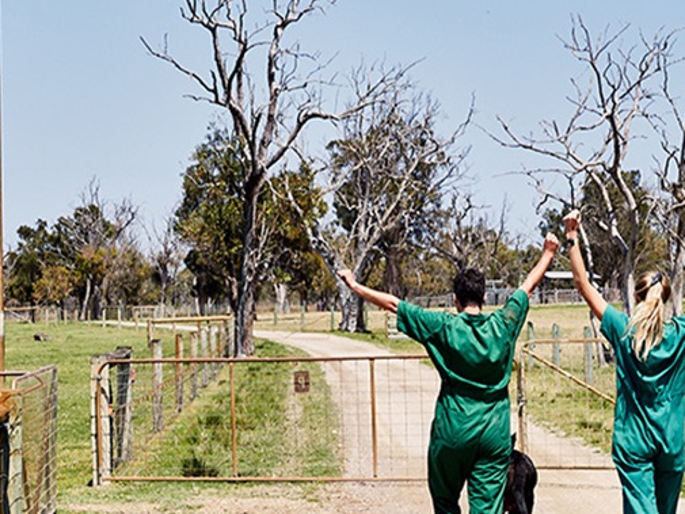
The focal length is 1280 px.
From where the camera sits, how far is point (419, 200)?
64.4 metres

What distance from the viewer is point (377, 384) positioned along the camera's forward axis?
2576cm

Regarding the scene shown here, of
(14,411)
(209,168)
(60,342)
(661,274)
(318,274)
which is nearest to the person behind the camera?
(661,274)

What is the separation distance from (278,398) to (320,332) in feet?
125

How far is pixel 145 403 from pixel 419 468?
7.88m

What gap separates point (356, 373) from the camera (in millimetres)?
28006

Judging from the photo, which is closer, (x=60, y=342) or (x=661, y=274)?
(x=661, y=274)

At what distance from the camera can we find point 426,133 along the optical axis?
59.7 meters

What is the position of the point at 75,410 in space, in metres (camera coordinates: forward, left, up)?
(21.27, 4.46, -2.56)

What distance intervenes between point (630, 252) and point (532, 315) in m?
49.1

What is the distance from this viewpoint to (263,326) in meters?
74.7

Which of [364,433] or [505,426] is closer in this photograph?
[505,426]

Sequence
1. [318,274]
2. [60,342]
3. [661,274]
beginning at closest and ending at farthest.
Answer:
[661,274] → [60,342] → [318,274]

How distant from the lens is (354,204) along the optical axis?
61986 mm

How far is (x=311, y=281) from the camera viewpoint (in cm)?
6842

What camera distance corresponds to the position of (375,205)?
2362 inches

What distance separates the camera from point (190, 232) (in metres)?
64.5

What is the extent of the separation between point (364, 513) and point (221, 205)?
44.4m

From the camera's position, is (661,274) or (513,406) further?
(513,406)

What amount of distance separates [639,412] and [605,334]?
0.51m

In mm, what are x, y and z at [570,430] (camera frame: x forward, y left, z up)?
(17132, -3056, -2329)

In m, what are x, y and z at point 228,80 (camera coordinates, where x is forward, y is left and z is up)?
(33.63, 3.00, 4.64)

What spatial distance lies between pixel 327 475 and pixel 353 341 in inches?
1458
